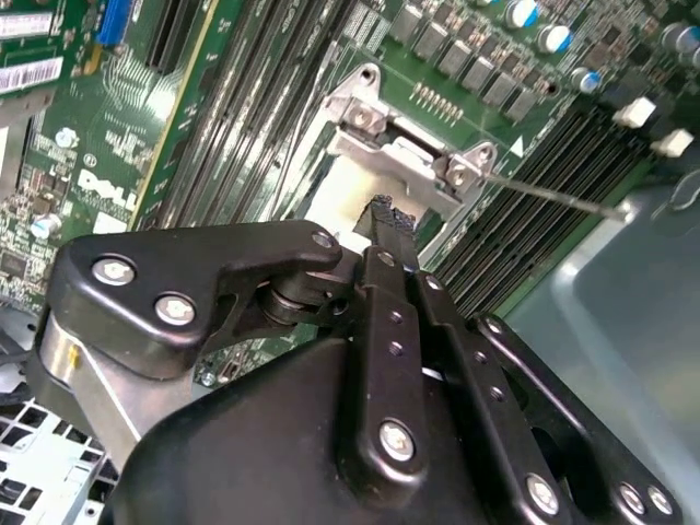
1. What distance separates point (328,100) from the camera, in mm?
It's about 164 millimeters away.
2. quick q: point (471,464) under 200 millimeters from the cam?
yes
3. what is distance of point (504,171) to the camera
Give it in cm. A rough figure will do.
Maybe 18 centimeters.
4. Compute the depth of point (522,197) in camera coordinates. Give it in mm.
184 millimeters.
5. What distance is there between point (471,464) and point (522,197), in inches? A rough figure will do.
5 inches or so.
